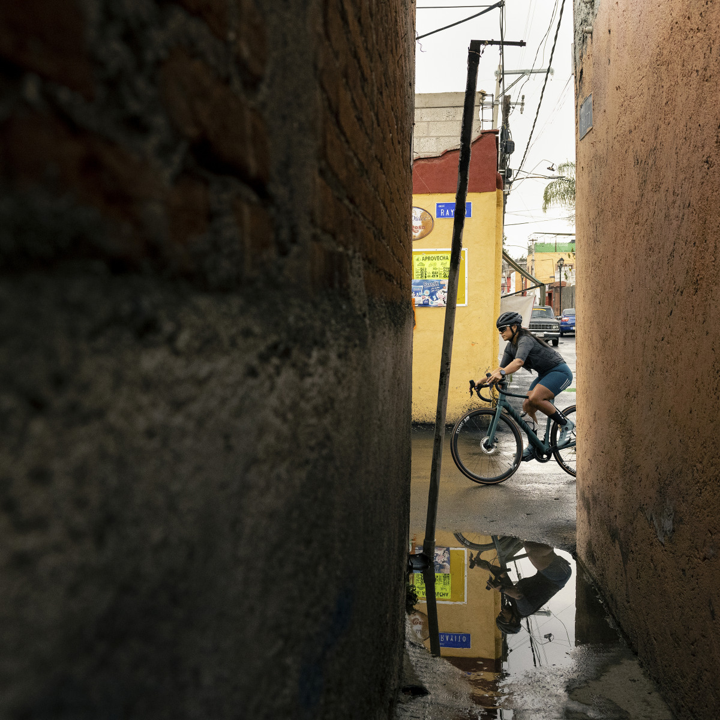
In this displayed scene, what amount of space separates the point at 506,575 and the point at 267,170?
13.7 feet

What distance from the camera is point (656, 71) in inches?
106

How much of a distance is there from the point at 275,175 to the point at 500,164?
1609 cm

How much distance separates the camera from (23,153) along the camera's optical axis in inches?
14.6

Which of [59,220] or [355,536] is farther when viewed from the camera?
[355,536]

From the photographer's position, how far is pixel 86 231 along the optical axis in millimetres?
417

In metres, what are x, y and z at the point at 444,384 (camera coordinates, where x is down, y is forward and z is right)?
(0.17, 4.21, 0.59)

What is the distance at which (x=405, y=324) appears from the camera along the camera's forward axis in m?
2.96

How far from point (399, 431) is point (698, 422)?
1129mm

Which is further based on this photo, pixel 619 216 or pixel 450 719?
pixel 619 216

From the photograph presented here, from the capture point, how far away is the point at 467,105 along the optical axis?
3.96 meters

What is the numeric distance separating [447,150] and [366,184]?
25.1ft

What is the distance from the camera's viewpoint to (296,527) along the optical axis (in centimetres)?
82

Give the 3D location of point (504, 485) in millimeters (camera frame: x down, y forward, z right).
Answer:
(1298, 6246, 1497)

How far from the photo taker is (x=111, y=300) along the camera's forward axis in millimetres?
434

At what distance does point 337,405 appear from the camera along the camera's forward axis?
1.07 meters

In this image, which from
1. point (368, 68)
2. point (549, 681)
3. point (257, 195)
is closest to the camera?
point (257, 195)

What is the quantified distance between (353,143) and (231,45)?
706mm

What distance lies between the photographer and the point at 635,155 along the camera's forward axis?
2992mm

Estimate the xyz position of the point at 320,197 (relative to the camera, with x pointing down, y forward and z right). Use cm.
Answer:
(-26, 98, -6)

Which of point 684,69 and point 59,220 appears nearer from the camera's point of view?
point 59,220

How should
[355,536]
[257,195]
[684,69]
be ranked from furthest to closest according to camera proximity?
[684,69] > [355,536] > [257,195]

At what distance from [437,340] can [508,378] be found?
3920 mm
